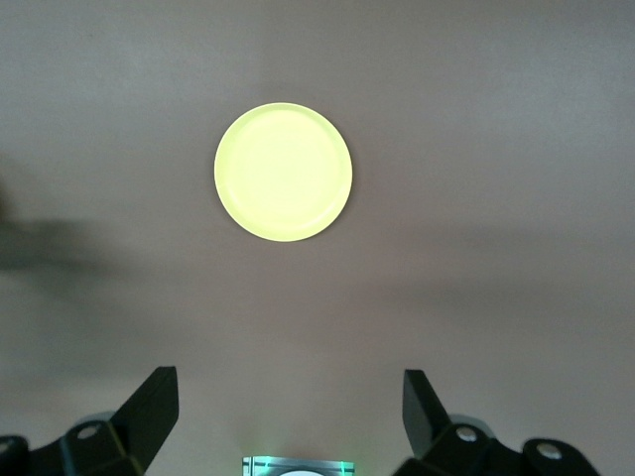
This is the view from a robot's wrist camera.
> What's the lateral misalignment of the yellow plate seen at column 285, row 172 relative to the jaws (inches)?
Should be 1.3 inches to the left.
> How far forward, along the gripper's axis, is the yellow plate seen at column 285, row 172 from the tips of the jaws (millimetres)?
374 millimetres along the approach axis.
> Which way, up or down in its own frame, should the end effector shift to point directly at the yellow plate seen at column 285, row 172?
Shift up.
